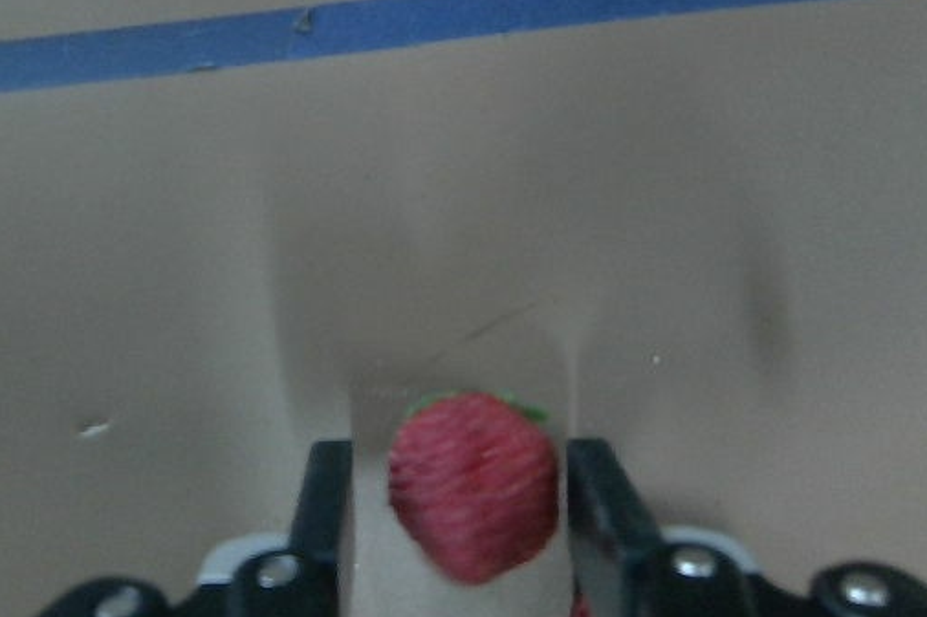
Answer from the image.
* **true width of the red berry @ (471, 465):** 2.9 centimetres
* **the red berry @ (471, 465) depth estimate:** 14.5 centimetres
